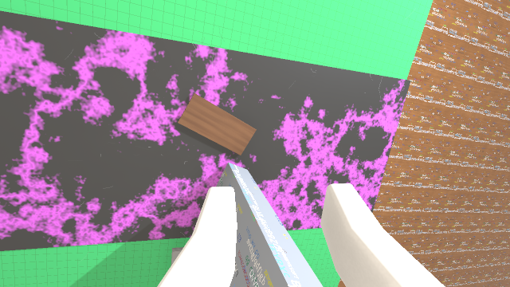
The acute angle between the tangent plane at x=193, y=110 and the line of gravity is 90°.
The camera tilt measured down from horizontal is 67°.
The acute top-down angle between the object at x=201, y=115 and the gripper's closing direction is 34°.
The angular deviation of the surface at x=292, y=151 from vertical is 90°.
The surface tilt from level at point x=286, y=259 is 90°.
